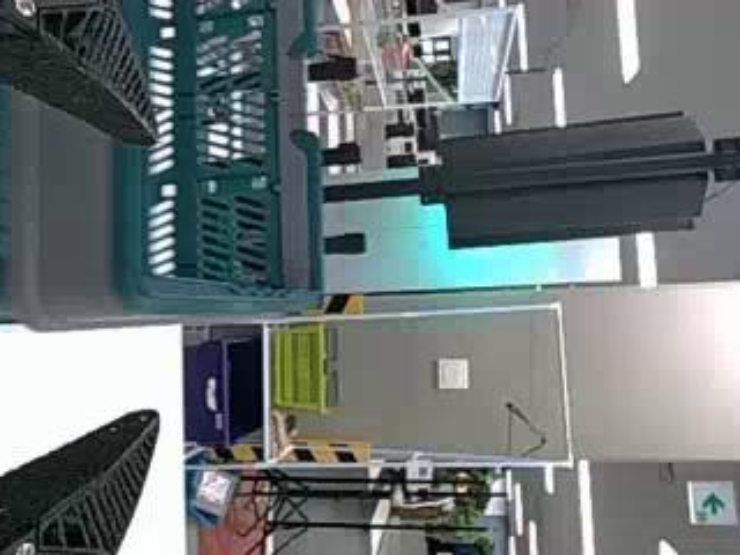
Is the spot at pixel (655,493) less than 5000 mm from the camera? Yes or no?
yes
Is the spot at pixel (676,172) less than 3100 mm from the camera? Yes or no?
yes
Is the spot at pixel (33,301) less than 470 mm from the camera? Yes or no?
yes
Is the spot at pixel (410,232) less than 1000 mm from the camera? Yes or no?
no
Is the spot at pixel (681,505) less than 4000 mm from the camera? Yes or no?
yes
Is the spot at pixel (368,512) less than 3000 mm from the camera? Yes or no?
no
